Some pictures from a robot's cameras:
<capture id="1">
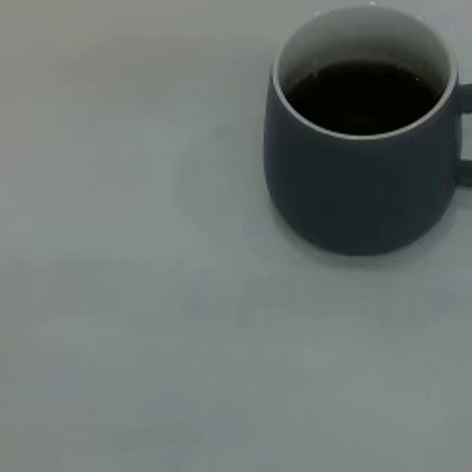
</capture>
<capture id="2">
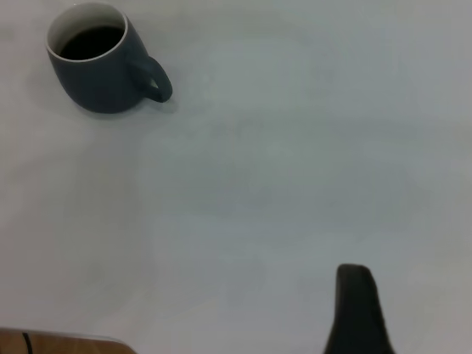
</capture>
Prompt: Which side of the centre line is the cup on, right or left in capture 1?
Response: right

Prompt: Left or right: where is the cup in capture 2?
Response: left

